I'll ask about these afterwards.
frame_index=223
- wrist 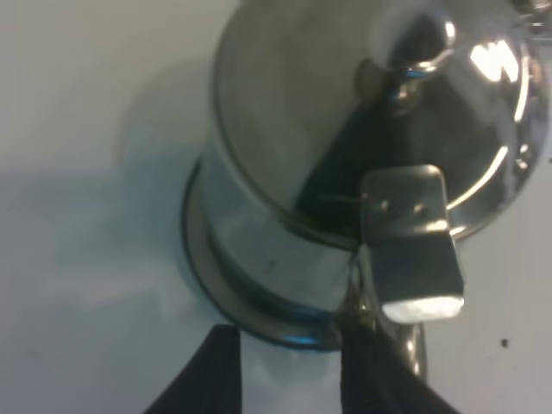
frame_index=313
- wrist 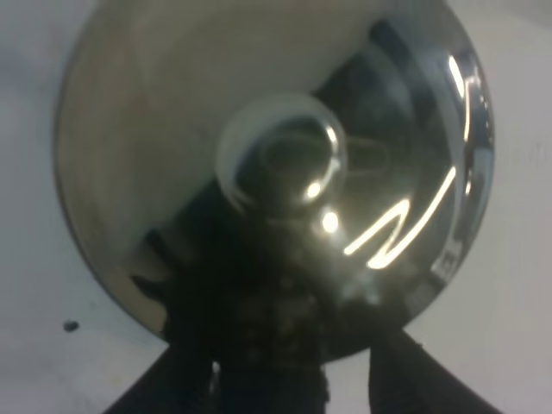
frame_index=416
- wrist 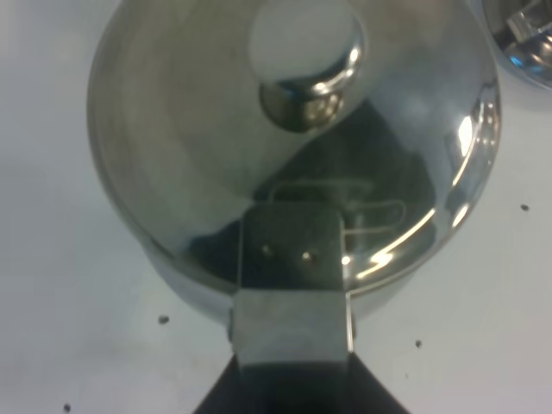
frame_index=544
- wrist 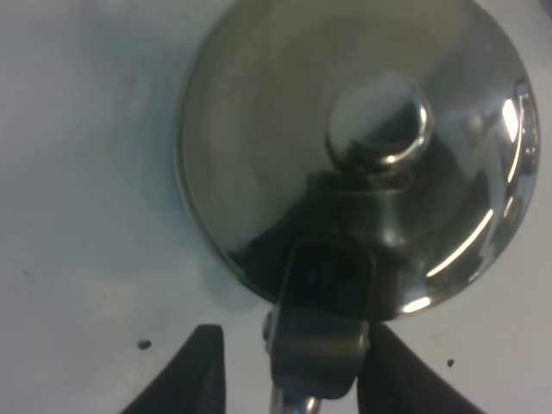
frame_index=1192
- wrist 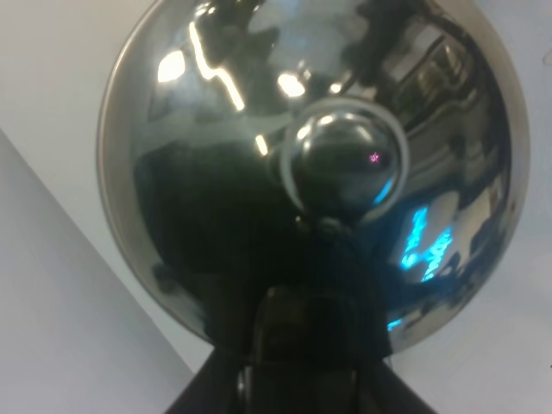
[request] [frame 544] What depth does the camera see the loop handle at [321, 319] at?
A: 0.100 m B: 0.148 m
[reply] A
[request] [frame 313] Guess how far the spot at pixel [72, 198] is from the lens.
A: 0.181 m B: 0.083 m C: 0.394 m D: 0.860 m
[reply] A
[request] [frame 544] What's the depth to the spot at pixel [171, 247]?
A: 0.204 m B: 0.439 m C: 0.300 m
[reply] A
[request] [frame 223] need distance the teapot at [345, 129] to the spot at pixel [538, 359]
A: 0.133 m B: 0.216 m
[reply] A
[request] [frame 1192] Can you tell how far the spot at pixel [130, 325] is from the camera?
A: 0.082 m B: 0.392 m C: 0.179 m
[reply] B
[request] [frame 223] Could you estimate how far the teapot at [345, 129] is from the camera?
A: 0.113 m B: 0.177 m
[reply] A
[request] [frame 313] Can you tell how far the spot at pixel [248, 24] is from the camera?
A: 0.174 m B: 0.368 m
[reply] A
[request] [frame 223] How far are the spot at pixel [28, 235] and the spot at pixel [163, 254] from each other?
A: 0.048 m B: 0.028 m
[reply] A
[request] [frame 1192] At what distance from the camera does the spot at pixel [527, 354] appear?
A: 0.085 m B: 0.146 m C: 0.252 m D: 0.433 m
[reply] C
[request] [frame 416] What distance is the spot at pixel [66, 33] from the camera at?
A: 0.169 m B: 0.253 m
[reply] B
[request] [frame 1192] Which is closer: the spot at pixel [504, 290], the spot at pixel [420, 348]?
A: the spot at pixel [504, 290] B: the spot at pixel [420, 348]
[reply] A
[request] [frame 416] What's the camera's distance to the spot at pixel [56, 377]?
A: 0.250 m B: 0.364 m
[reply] A
